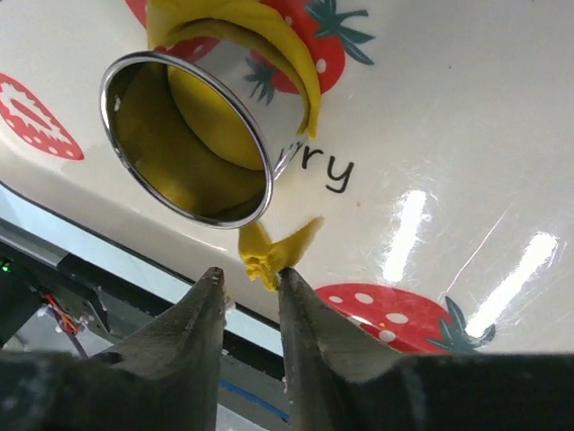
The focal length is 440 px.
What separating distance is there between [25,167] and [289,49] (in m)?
0.207

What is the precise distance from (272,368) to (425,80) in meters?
0.245

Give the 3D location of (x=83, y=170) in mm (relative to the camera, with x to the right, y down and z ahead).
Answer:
(-113, -25, 232)

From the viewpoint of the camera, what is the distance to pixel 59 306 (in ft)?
1.351

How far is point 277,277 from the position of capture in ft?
0.490

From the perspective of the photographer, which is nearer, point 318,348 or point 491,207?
point 318,348

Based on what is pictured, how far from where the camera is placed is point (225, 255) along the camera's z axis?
0.730 ft

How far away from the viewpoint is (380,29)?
115 mm

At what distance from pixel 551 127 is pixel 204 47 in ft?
0.301

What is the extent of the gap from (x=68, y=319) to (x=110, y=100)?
1.251 feet

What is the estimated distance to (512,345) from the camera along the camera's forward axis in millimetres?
174

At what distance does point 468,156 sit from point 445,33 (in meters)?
0.036

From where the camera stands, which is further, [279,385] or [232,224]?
[279,385]

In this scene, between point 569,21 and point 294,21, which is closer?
point 569,21

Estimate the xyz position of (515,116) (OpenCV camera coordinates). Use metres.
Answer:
(0.058, -0.025, 0.116)

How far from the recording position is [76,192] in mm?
249

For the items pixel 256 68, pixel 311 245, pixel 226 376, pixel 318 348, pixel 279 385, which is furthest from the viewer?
pixel 226 376

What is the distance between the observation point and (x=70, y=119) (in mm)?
205

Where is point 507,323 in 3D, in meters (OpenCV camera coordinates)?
(0.082, 0.040, 0.167)

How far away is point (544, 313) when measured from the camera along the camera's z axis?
0.510 feet

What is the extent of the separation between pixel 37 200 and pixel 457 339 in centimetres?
25.2

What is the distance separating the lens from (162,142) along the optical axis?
0.149m

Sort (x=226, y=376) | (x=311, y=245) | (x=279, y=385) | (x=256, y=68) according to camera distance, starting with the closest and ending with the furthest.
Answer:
1. (x=256, y=68)
2. (x=311, y=245)
3. (x=279, y=385)
4. (x=226, y=376)
